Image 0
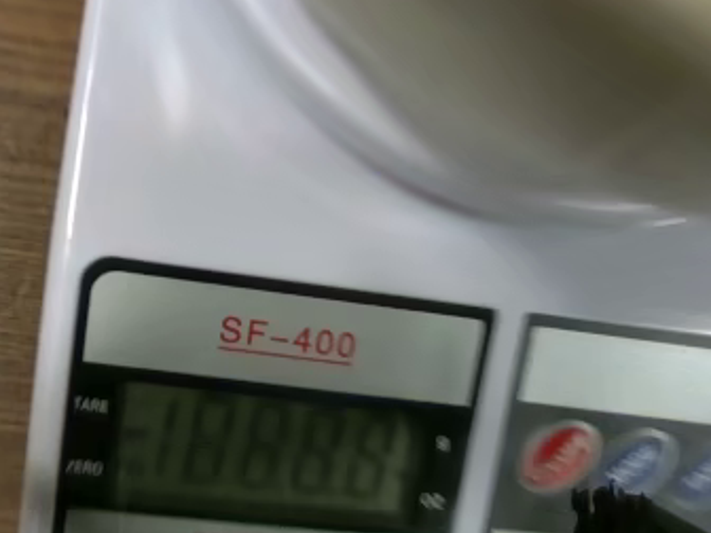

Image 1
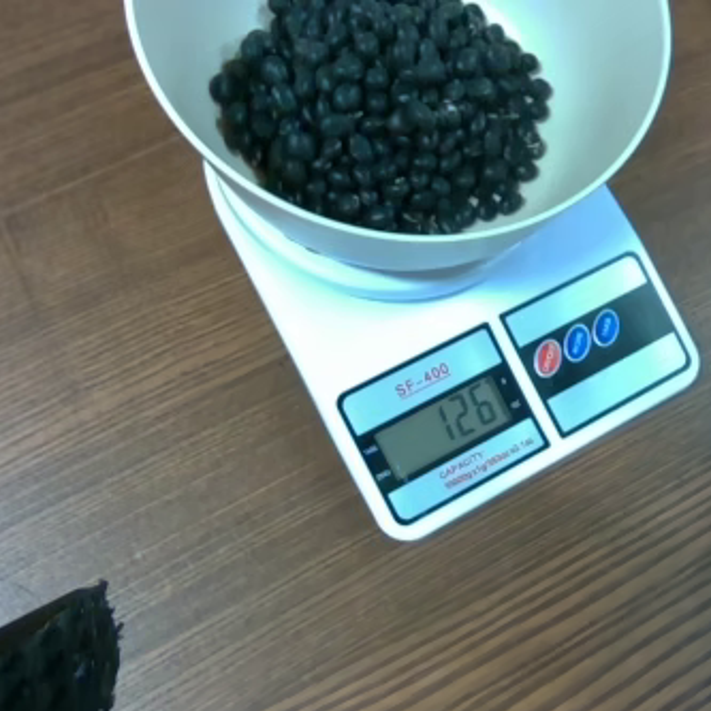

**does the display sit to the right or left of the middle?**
right

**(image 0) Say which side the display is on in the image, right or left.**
left

